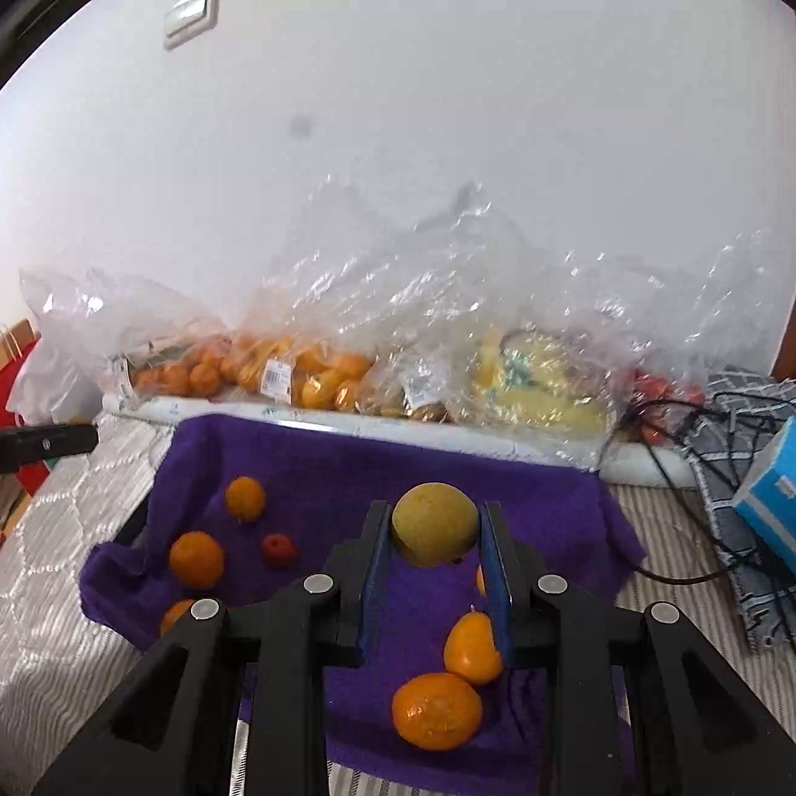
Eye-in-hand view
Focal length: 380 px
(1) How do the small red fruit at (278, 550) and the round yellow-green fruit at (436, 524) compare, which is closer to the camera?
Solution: The round yellow-green fruit, I think.
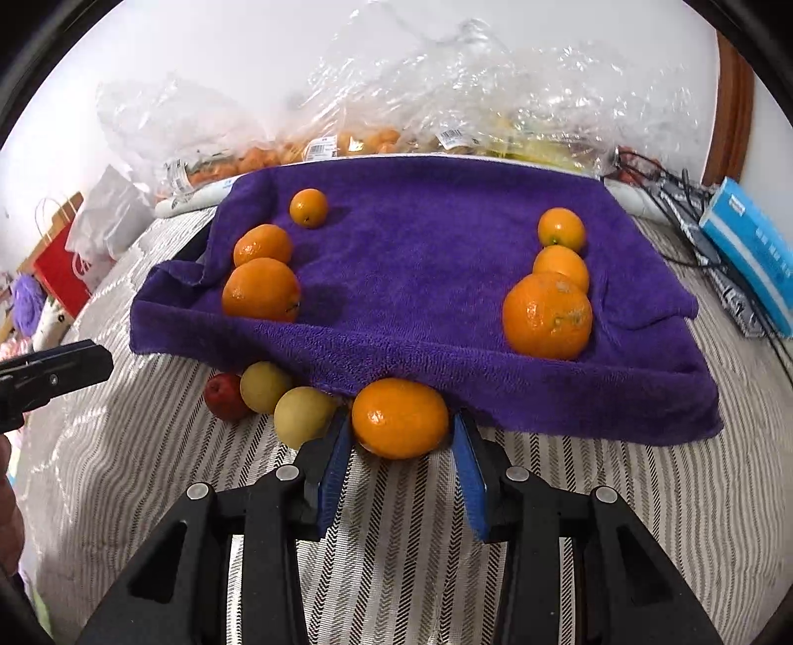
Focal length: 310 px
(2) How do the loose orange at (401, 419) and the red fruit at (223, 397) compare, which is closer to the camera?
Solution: The loose orange, I think.
